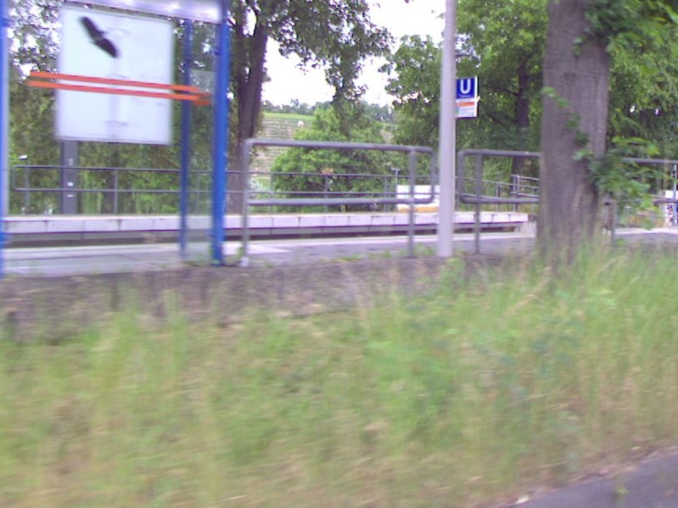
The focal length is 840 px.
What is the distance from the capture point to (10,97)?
5.27 metres

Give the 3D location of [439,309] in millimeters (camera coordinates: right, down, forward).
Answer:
(714, 368, 5876)

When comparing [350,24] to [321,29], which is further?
[350,24]

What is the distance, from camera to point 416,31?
2483cm

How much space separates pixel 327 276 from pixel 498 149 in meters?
2.25

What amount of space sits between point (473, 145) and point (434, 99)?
64.3 ft

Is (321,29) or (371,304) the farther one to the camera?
(321,29)

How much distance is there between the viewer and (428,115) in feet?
86.2

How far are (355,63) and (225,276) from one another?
19.0 m

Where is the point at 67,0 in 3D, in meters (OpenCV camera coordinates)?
(-1.73, -1.57, 5.44)

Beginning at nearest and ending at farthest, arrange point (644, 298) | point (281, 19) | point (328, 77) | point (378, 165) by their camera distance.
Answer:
point (644, 298), point (281, 19), point (328, 77), point (378, 165)

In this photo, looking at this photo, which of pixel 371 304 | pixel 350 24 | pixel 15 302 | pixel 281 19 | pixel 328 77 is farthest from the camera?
pixel 350 24

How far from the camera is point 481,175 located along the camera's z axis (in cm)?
744

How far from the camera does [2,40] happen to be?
17.2ft

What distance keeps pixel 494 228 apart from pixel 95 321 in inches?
248

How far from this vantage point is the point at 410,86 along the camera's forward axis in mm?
25153

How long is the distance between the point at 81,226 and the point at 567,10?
33.1 feet

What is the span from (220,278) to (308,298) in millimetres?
658

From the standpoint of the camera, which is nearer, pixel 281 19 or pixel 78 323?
pixel 78 323

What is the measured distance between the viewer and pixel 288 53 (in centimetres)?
2528

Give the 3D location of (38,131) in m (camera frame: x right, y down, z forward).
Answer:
(-9.76, -3.89, 28.23)

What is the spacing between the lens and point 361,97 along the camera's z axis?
957 inches

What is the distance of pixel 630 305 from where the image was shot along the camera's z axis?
4926 millimetres
